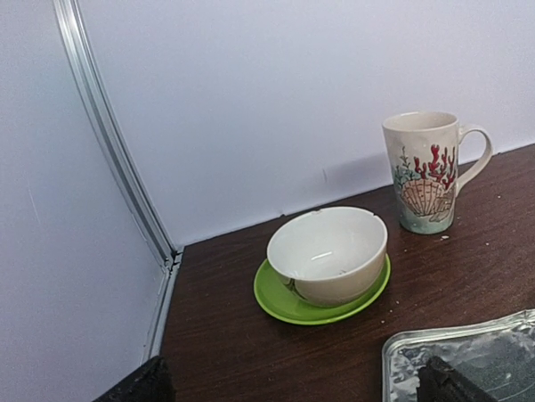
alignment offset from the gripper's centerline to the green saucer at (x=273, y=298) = 2cm left / 11cm down.
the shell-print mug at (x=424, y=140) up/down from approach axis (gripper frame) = 5cm up.
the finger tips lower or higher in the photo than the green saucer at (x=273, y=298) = Lower.
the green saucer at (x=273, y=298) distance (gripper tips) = 22cm.
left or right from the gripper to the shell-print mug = Right.
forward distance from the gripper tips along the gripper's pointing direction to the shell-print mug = 24cm.
